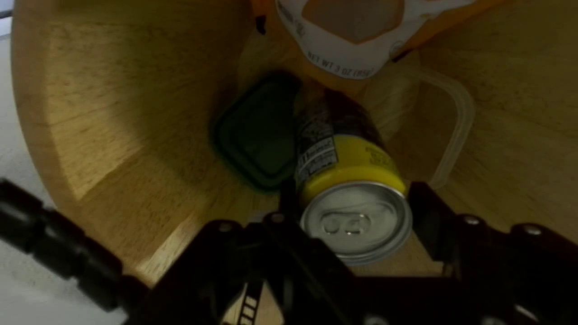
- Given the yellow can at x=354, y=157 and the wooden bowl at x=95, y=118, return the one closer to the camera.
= yellow can
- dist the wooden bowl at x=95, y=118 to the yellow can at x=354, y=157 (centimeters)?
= 13.7
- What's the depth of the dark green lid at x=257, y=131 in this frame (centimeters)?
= 26.3
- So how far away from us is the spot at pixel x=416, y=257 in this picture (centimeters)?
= 25.7
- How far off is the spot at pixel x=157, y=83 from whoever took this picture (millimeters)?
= 207
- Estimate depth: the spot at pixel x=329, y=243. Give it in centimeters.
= 15.8
